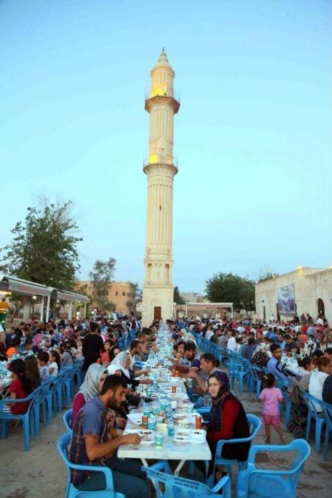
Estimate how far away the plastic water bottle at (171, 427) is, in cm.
384.8
